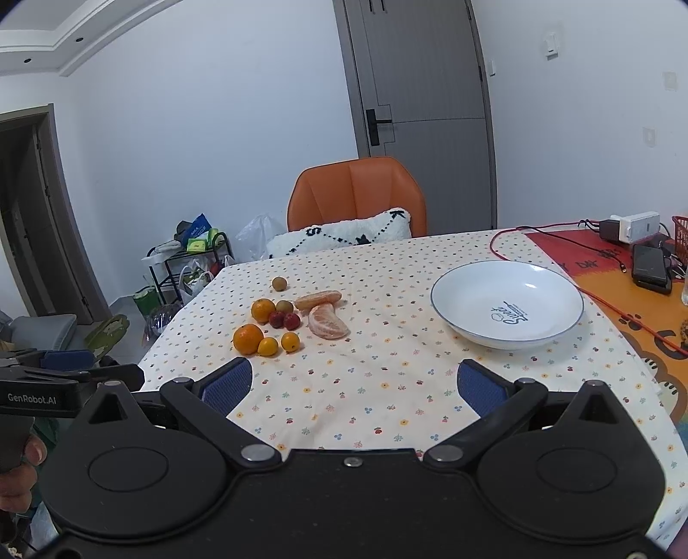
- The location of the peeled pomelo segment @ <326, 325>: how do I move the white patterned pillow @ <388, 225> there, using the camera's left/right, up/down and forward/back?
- left: 0.15 m; down: 0.24 m; back: 0.61 m
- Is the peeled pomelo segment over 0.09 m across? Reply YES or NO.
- NO
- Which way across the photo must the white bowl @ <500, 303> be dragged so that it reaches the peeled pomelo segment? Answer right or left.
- left
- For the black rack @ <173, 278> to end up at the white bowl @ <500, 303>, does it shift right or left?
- right
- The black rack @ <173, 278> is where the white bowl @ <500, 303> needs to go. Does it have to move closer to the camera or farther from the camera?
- farther
